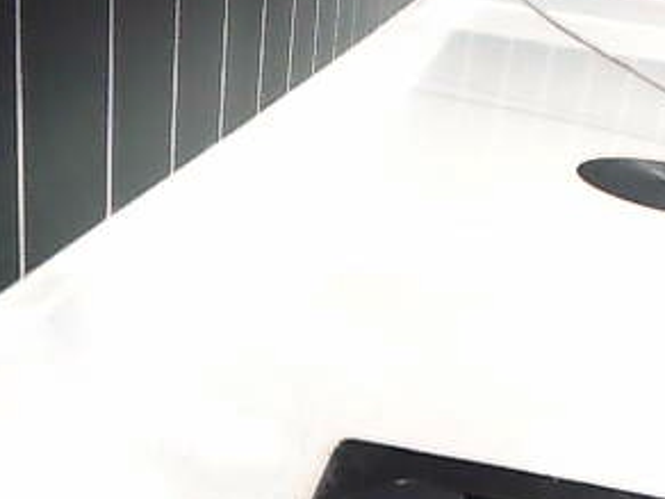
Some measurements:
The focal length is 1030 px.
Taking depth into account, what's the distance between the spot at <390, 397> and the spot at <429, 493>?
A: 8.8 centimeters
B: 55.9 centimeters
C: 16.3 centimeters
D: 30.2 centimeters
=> A
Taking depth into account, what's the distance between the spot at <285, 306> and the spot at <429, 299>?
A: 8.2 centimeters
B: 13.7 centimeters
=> A
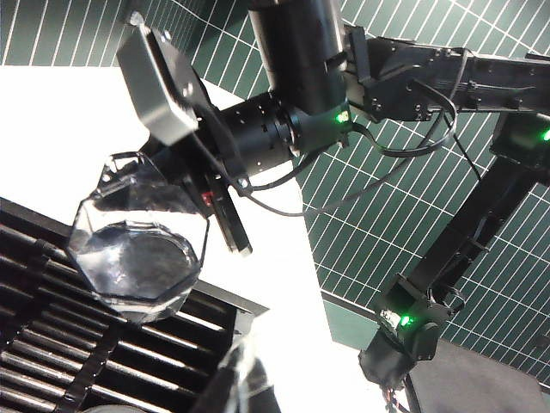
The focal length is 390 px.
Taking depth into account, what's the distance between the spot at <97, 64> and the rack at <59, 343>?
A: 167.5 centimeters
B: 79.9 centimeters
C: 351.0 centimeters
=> B
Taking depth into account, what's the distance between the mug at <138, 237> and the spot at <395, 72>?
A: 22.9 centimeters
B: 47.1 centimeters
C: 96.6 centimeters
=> A
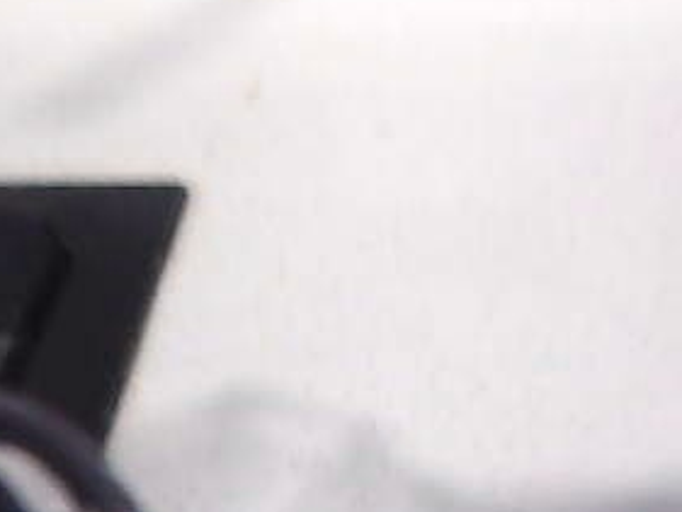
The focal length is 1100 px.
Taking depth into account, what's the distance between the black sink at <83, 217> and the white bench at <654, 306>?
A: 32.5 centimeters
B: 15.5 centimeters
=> B
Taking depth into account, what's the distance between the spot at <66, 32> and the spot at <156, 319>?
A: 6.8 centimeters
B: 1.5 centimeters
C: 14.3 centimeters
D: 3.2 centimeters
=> C
